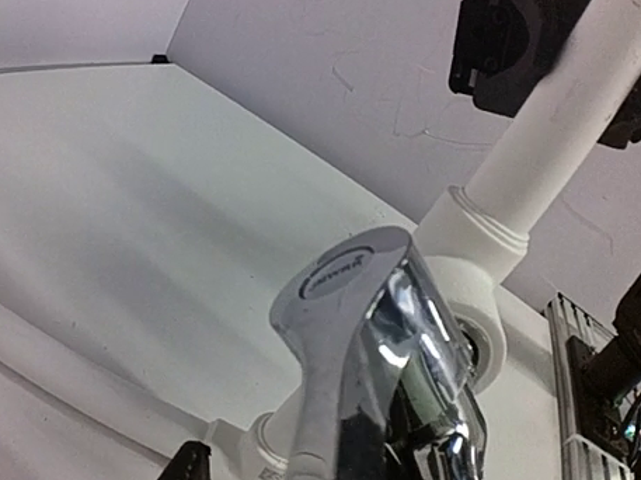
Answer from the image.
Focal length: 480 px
For the tool tip to get to the faucet at (378, 378), move it 1 cm right, 3 cm up and 1 cm back.
